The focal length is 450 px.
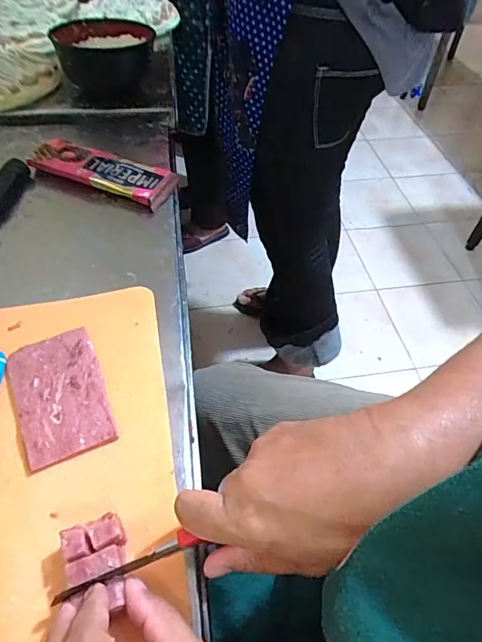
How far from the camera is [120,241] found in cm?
47.3

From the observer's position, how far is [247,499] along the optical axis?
0.234 meters

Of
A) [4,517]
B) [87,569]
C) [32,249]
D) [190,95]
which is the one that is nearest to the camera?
[87,569]

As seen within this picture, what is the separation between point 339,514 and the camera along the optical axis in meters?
0.218

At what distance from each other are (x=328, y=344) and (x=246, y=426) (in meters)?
0.551

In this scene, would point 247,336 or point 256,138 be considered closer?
point 256,138

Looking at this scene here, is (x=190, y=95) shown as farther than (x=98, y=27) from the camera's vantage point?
Yes

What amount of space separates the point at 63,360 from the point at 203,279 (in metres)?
1.011

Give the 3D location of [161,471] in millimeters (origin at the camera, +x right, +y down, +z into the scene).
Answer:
(-54, 103, 307)

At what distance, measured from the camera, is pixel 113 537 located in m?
0.266

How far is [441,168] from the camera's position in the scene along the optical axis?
6.171ft

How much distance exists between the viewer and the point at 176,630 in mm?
232

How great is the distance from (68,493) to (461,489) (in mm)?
242

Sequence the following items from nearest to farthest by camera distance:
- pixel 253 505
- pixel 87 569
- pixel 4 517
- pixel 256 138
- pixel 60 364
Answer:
pixel 253 505 < pixel 87 569 < pixel 4 517 < pixel 60 364 < pixel 256 138

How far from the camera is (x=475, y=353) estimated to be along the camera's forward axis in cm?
27.4

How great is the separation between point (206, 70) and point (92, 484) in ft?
3.330

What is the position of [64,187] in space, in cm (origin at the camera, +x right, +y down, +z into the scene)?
(-20.8, -15.8, 52.7)

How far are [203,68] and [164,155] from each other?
0.646 metres

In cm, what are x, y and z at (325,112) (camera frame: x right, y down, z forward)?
(11.4, -28.2, 60.4)

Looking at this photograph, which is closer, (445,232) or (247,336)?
(247,336)

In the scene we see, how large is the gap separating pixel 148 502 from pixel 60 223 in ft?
1.050

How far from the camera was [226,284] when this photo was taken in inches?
54.55

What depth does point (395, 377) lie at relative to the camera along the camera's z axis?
120.7 centimetres
